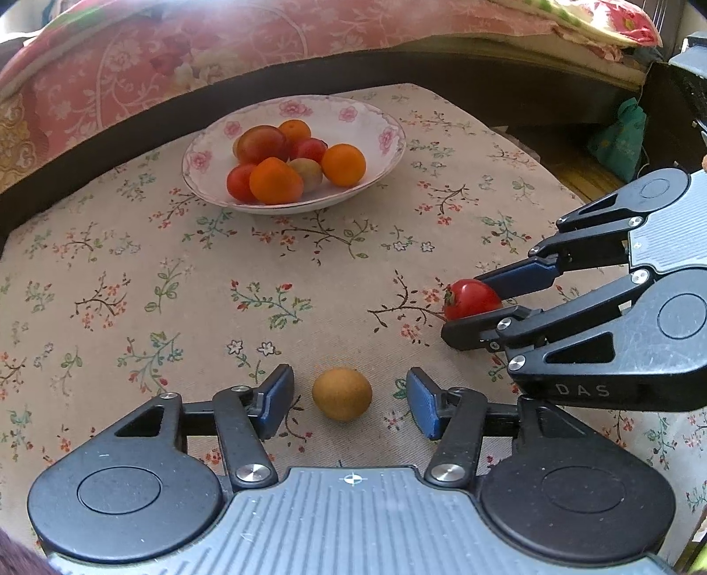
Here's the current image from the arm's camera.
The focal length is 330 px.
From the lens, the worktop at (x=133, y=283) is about 199 millimeters away.
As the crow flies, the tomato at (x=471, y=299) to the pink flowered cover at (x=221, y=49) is 356 millimeters.
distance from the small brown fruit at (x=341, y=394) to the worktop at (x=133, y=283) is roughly 170 millimeters
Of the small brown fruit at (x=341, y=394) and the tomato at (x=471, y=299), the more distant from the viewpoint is the tomato.
